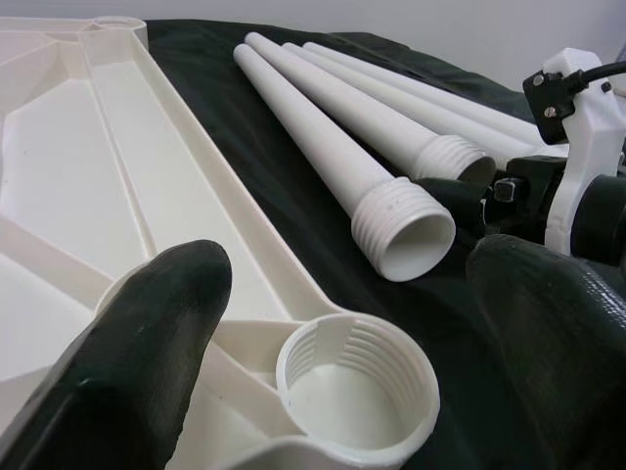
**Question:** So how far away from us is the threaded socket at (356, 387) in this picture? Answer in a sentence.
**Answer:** It's 14.3 cm away.

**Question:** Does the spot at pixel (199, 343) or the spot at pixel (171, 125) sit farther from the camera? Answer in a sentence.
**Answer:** The more distant is the spot at pixel (171, 125).

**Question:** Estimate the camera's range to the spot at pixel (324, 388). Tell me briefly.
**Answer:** Around 14.0 cm.

